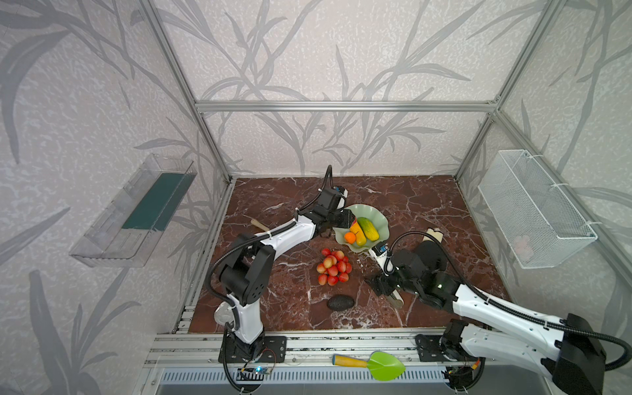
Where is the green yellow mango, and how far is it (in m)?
(371, 232), 0.978 m
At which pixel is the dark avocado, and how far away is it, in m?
(337, 302), 0.801 m
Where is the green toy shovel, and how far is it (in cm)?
(382, 366), 72.5 cm
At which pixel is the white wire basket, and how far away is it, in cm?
(532, 233), 79.3 cm
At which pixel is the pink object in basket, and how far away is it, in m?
(523, 247), 0.748 m
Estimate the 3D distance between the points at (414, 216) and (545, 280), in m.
0.479
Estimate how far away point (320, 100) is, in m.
0.966
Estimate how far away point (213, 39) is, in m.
0.797
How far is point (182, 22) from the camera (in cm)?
75.3
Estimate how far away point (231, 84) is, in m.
0.916
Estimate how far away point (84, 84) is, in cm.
55.3
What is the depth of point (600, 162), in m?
0.621
